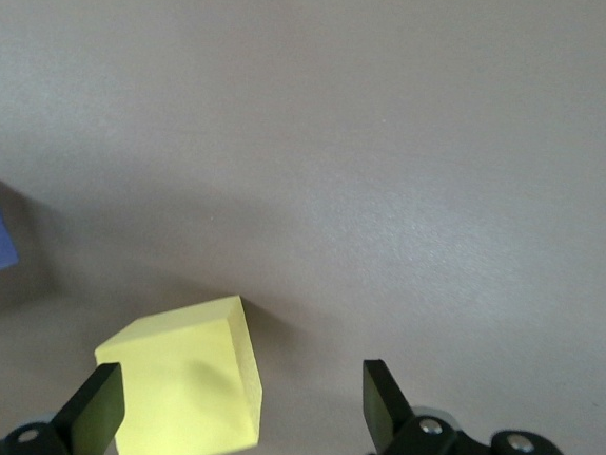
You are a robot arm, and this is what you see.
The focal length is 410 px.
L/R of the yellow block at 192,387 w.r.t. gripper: Left.
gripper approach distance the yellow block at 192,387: 0.02 meters.
